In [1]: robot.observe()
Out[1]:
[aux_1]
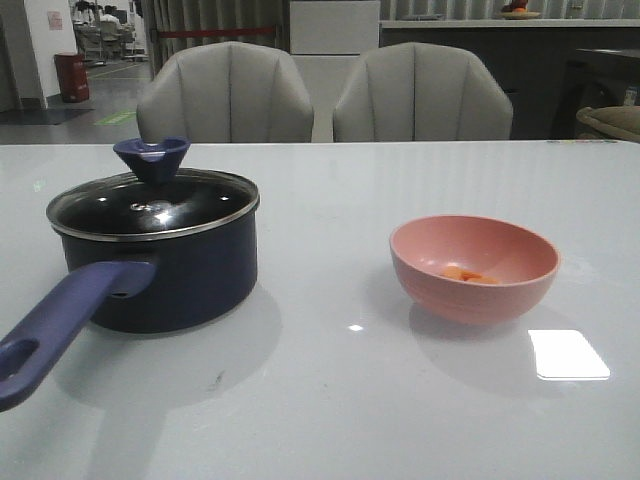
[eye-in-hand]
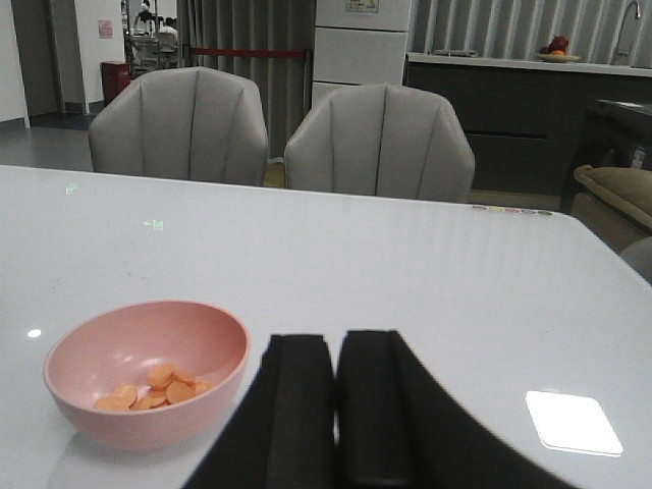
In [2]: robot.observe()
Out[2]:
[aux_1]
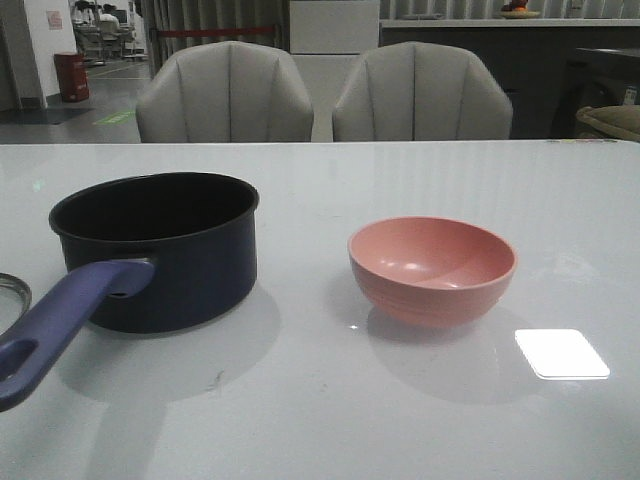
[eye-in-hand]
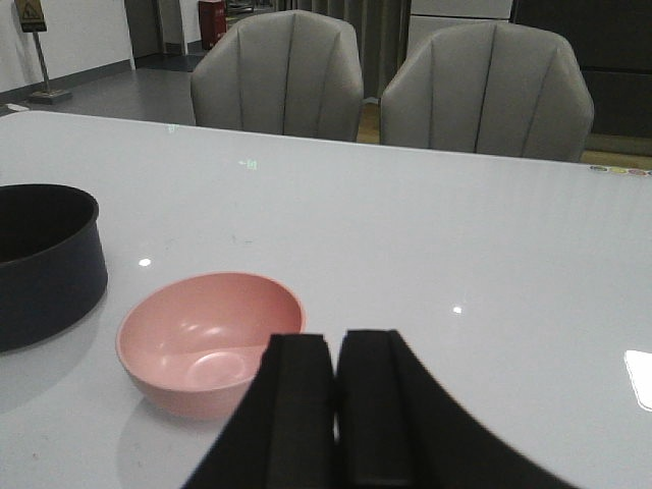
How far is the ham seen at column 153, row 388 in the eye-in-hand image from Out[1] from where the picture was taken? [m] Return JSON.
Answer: {"estimate_m": 0.382}
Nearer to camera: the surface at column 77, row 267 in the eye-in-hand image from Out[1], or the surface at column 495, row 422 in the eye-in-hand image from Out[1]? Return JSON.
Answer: {"estimate": "surface at column 495, row 422 in the eye-in-hand image from Out[1]"}
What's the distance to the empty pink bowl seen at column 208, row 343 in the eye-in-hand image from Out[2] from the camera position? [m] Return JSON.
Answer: {"estimate_m": 0.406}
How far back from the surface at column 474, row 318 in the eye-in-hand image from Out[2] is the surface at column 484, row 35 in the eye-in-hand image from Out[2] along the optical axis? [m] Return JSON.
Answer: {"estimate_m": 0.743}
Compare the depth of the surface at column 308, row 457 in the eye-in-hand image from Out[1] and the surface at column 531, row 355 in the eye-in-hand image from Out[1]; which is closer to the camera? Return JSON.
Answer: {"estimate": "surface at column 308, row 457 in the eye-in-hand image from Out[1]"}
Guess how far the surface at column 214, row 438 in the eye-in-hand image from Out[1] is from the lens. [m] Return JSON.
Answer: {"estimate_m": 0.350}
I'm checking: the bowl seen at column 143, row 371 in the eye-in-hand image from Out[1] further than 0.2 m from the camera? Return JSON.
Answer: {"estimate": true}
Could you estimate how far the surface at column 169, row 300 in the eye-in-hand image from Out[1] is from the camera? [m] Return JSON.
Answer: {"estimate_m": 0.411}
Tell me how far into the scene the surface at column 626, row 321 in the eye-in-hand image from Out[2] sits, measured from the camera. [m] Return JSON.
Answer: {"estimate_m": 0.467}
